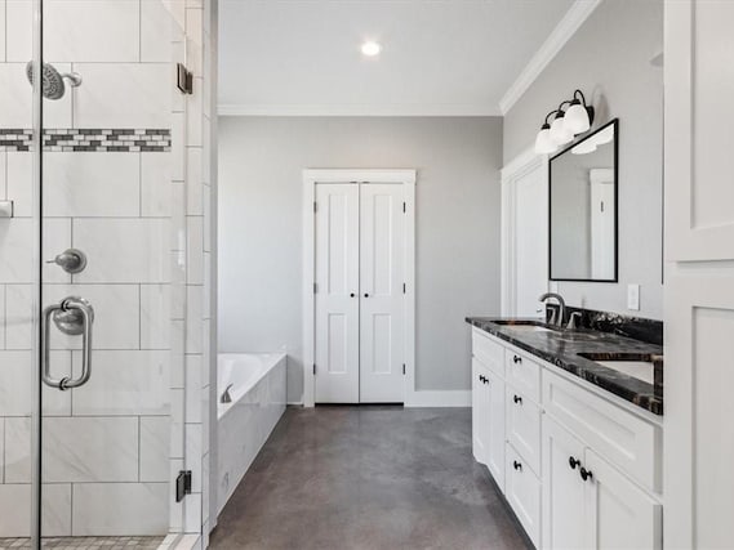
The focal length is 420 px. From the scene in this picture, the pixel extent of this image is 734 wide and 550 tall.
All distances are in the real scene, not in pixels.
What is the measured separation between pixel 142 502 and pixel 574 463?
1664 mm

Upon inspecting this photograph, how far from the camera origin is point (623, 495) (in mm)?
1060

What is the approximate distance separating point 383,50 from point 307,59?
55cm

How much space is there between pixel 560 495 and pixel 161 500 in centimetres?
155

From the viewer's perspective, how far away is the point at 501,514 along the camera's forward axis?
6.73 feet

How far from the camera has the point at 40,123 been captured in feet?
4.97

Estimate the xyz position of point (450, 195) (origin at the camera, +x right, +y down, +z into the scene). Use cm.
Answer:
(77, -73, 380)

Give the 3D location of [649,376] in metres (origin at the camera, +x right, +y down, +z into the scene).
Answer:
(0.94, 0.34, 1.38)

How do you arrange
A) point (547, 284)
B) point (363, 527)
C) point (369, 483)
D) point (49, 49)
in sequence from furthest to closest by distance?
point (547, 284), point (369, 483), point (363, 527), point (49, 49)

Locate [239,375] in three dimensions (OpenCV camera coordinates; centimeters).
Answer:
(-110, 87, 359)

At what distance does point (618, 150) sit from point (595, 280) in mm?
683

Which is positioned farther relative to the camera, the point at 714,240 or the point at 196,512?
the point at 196,512

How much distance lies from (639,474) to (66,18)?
236 cm

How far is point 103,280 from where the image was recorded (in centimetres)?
166

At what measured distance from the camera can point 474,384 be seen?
2.59 meters

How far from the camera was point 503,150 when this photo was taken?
12.4 ft

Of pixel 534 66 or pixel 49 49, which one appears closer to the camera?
pixel 49 49

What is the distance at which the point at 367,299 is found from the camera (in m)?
3.80

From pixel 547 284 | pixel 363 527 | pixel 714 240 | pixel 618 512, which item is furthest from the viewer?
pixel 547 284

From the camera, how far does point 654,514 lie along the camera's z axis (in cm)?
95

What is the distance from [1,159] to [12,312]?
0.57 m

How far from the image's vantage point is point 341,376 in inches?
150
